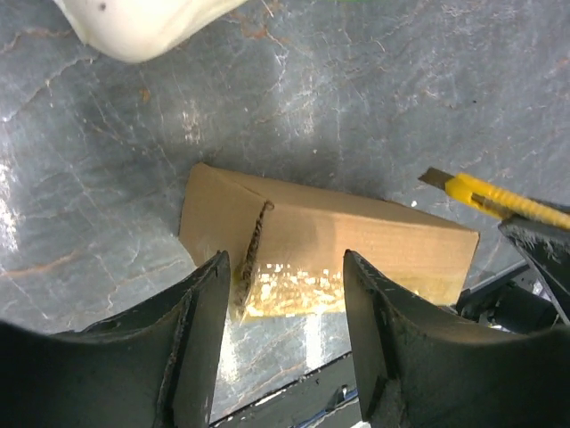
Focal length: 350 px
Seen from the camera, point <525, 203> lies at a depth of 20.3 cm.
The depth of point <84, 147> is 18.0 cm.
Comparing how far point <420, 170> and point <149, 243> are from the camera, the farther is point <420, 170>.
